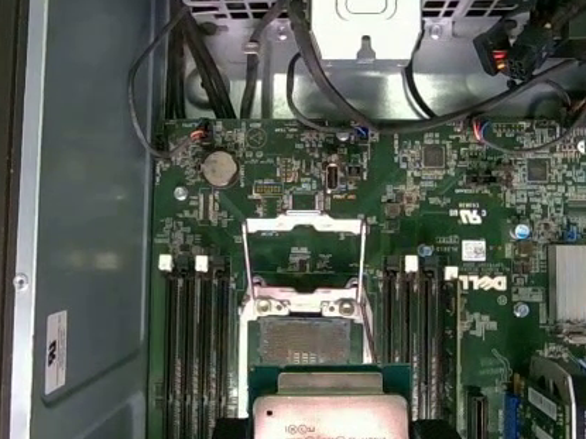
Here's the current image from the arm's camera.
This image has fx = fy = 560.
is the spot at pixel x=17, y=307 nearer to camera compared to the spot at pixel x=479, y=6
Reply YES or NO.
YES
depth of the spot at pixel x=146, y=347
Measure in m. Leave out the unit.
0.324
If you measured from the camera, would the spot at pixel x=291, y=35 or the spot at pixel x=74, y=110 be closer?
spot at pixel x=74, y=110
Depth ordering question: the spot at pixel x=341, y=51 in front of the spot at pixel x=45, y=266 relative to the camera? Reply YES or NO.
NO
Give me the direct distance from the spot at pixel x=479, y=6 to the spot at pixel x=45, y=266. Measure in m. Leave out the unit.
0.263
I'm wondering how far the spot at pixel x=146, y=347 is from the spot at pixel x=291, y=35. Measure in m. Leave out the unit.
0.205
